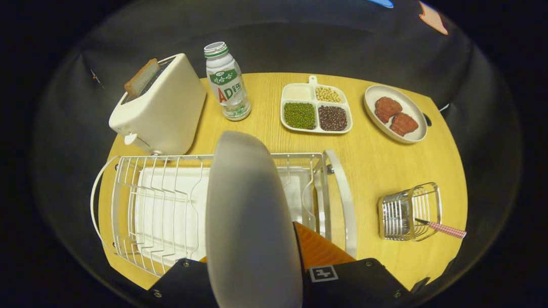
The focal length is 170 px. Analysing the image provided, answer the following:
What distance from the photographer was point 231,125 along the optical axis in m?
0.340

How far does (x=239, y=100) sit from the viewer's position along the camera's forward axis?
290 mm

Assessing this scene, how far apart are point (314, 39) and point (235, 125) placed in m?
0.356

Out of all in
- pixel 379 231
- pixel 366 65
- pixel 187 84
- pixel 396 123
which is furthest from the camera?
pixel 366 65

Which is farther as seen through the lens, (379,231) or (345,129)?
(345,129)

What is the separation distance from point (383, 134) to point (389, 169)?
96 mm

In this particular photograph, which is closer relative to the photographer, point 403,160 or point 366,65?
point 403,160

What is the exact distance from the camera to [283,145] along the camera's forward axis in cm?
31.2

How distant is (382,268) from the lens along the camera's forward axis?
0.164ft

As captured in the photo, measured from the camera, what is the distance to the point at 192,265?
0.061 metres

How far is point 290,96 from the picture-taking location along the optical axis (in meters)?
0.355

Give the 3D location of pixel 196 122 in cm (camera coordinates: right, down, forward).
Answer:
(-16.7, -8.0, 32.4)

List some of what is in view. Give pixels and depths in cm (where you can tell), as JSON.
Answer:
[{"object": "toaster", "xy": [158, 105], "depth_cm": 19.7}, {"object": "basket", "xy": [410, 212], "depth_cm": 15.4}, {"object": "plate", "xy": [249, 229]}, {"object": "tray", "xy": [315, 108], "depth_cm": 33.4}, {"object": "spoon", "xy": [439, 228]}, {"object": "rack", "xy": [154, 204], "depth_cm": 25.2}]

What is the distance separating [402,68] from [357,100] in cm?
32.1

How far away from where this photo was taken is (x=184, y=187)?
0.873ft

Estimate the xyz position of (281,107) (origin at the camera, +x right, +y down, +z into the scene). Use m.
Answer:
(0.014, -0.110, 0.332)

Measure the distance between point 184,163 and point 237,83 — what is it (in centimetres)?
19.6

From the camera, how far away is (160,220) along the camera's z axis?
23.9 cm
